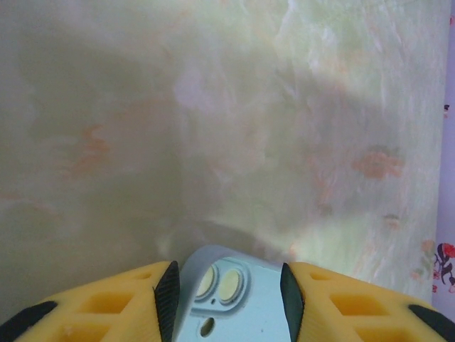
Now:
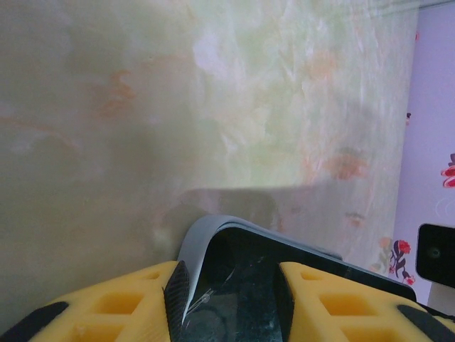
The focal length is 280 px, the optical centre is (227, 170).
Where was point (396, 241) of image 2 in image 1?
[440, 245]
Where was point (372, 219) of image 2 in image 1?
[407, 225]
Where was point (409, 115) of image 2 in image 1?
[447, 106]
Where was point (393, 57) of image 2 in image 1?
[421, 49]
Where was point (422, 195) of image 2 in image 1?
out of view
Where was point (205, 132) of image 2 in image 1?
[194, 169]
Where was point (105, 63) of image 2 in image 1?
[74, 122]
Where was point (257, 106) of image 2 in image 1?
[253, 132]
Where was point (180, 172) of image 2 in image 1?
[168, 215]
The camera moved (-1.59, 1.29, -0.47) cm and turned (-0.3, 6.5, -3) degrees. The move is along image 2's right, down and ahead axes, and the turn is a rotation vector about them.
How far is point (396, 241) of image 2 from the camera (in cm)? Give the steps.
Match in image 1: (440, 245)
Lens distortion: small
Without the rotation = (440, 245) rotated by (0.3, -6.5, 3) degrees = (390, 247)
Shift in x = 390 - 396 = -6 px, too small to triangulate
Depth by eye ≈ 63.9 cm
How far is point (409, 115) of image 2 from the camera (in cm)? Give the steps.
Match in image 1: (447, 106)
Lens distortion: small
Without the rotation = (447, 106) rotated by (0.3, -6.5, 3) degrees = (403, 119)
Shift in x = 403 - 409 = -6 px, too small to triangulate
Depth by eye ≈ 61.6 cm
